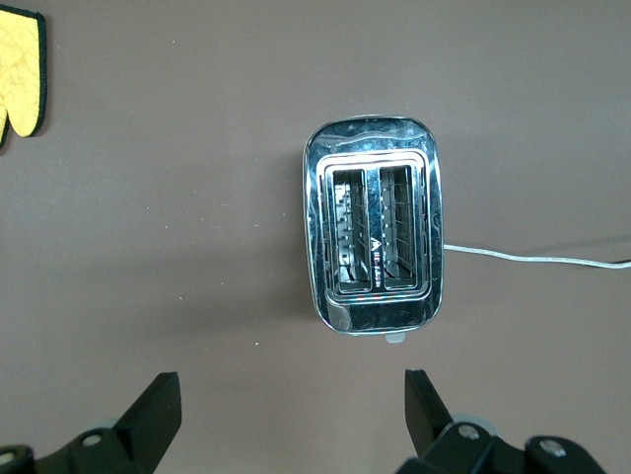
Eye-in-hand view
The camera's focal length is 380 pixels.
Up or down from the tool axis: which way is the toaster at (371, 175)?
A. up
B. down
A
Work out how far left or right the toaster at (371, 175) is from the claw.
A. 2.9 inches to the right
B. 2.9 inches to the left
A
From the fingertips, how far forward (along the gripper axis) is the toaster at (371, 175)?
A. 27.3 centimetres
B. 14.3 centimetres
A
